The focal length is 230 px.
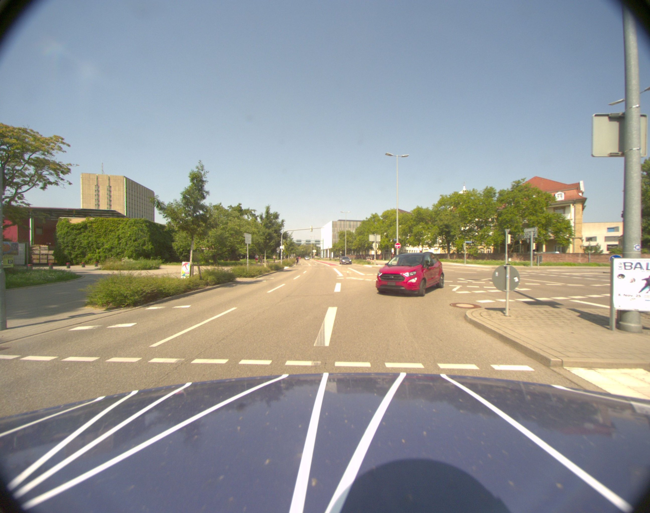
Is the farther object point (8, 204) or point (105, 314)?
point (8, 204)

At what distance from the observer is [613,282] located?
3.86 m

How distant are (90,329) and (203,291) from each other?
5122 mm

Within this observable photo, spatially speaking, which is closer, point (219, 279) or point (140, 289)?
point (140, 289)

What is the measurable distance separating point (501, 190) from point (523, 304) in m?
61.6

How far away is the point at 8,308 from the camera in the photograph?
711cm

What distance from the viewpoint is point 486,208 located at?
54164 mm

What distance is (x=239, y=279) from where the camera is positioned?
14304 mm

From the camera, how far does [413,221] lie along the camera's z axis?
228ft

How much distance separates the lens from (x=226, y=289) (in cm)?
1176

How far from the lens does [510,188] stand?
183ft

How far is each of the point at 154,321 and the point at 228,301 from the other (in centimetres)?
270

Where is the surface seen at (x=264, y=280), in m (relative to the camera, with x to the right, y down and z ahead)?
(-4.33, 1.55, 16.10)

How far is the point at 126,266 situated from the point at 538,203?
68798 millimetres

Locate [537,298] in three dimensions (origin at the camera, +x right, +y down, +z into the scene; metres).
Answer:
(7.74, 1.45, 8.36)

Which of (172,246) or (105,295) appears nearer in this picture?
(105,295)

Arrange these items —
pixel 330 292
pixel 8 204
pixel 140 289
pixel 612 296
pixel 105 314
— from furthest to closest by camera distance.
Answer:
pixel 8 204 > pixel 330 292 > pixel 140 289 > pixel 105 314 > pixel 612 296

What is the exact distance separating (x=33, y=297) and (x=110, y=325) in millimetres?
6115

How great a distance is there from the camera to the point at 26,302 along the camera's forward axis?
25.6 ft

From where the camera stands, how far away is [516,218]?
159 ft

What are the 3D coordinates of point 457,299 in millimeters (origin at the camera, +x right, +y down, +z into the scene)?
(4774, 1473, 8308)

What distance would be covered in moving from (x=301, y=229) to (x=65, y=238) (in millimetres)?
27288

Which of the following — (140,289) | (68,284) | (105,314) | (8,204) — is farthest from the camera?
(8,204)
